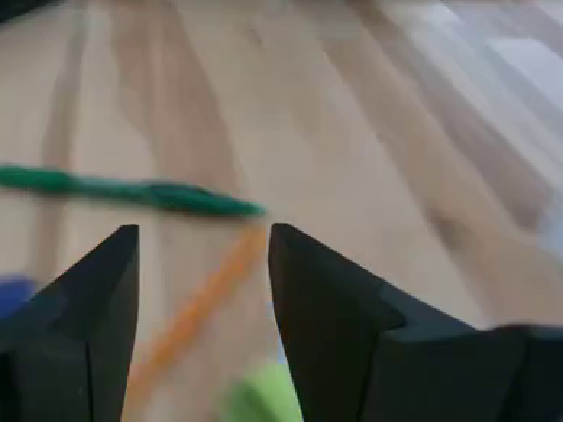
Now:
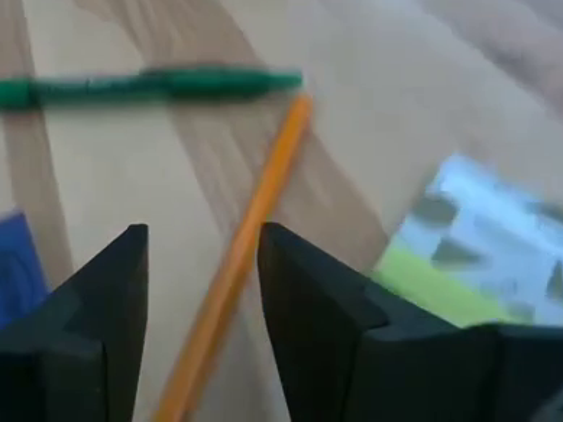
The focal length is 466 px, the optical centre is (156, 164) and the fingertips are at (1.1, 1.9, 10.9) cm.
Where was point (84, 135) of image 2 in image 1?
[92, 225]
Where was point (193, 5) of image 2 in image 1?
[206, 130]
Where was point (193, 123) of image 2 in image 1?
[171, 232]
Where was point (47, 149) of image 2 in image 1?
[62, 231]
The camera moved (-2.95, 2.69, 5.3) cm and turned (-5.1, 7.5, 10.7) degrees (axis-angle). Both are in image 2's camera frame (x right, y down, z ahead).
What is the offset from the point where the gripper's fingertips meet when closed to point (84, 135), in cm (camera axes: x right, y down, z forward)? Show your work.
Same point in image 1: (92, 225)
Lens distortion: small
With the camera's turn undone = (92, 225) rotated by (5.1, -7.5, -10.7) degrees = (38, 201)
Disparity in y = 201 - 135 = 66 px
Pixels from centre = 201 - 164 = 37 px
Depth = (focal length * move down - pixels from centre * move ahead) / disparity = (466 * 2.69 - 37 * 5.3) / 66 = (1253.54 - 196.1) / 66 = 1057.44 / 66 = 16.0 cm
Right of the camera = (x - centre x) * depth / focal length = (84 - 156) * 16.0 / 466 = -2.5 cm
Down from the camera = (y - centre y) * depth / focal length = (135 - 164) * 16.0 / 466 = -1.0 cm
Offset = (right, down, depth) - fingertips = (-2.5, -1.0, 16.0) - (1.1, 1.9, 10.9) = (-3.6, -2.9, 5.1) cm
Between the fingers? no
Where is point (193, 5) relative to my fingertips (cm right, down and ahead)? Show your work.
Same point in image 1: (206, 130)
Lens distortion: small
With the camera's turn undone = (206, 130) rotated by (5.1, -7.5, -10.7) degrees = (134, 85)
Disparity in y = 85 - 5 = 80 px
Pixels from centre = 85 - 164 = -79 px
Depth = (focal length * move down - pixels from centre * move ahead) / disparity = (466 * 2.69 - (-79) * 5.3) / 80 = (1253.54 - (-418.7)) / 80 = 1672.24 / 80 = 20.9 cm
Right of the camera = (x - centre x) * depth / focal length = (193 - 156) * 20.9 / 466 = 1.7 cm
Down from the camera = (y - centre y) * depth / focal length = (5 - 164) * 20.9 / 466 = -7.1 cm
Offset = (right, down, depth) - fingertips = (1.7, -7.1, 20.9) - (1.1, 1.9, 10.9) = (0.6, -9.0, 10.0) cm
Between the fingers? no
